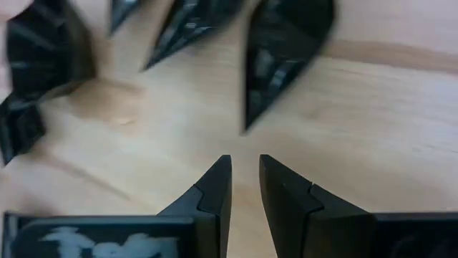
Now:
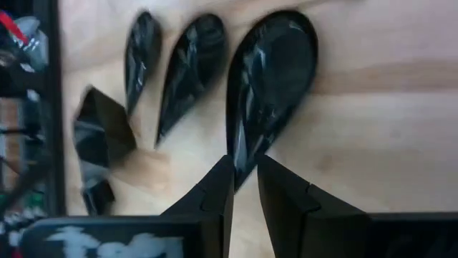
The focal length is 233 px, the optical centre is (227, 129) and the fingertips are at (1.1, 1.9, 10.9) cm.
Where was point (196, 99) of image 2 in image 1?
[203, 34]
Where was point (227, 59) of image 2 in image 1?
[246, 3]
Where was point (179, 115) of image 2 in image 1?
[176, 47]
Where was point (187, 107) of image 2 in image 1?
[187, 42]
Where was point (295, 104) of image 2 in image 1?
[306, 62]
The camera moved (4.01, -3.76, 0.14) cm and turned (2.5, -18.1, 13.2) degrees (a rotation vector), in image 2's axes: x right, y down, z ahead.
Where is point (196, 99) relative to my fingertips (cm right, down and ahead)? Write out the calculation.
Same point in image 1: (203, 34)
Lens distortion: small
Corrected for the turn = (203, 34) rotated by (-2.5, 18.1, -13.2) degrees = (257, 45)
Parallax in x = 257 - 196 = 61 px
Pixels from centre = 257 - 227 = 30 px
Depth = (focal length * move right - pixels from centre * move ahead) / parallax = (233 * 4.01 - 30 * 0.14) / 61 = (934.33 - 4.2) / 61 = 930.13 / 61 = 15.2 cm
Right of the camera = (x - centre x) * depth / focal length = (196 - 227) * 15.2 / 233 = -2.0 cm
Down from the camera = (y - centre y) * depth / focal length = (99 - 129) * 15.2 / 233 = -2.0 cm
Offset = (right, down, depth) - fingertips = (-2.0, -2.0, 15.2) - (1.1, 1.9, 10.9) = (-3.1, -3.9, 4.3) cm
If I closed now, would that point be between the fingertips? no
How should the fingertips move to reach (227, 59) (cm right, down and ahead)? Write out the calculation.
Same point in image 1: (246, 3)
Lens distortion: small
Corrected for the turn = (246, 3) rotated by (-2.5, 18.1, -13.2) degrees = (292, -1)
Parallax in x = 292 - 227 = 65 px
Pixels from centre = 292 - 227 = 65 px
Depth = (focal length * move right - pixels from centre * move ahead) / parallax = (233 * 4.01 - 65 * 0.14) / 65 = (934.33 - 9.1) / 65 = 925.23 / 65 = 14.2 cm
Right of the camera = (x - centre x) * depth / focal length = (227 - 227) * 14.2 / 233 = 0.0 cm
Down from the camera = (y - centre y) * depth / focal length = (59 - 129) * 14.2 / 233 = -4.3 cm
Offset = (right, down, depth) - fingertips = (0.0, -4.3, 14.2) - (1.1, 1.9, 10.9) = (-1.1, -6.2, 3.3) cm
If I closed now, would that point be between the fingertips? no
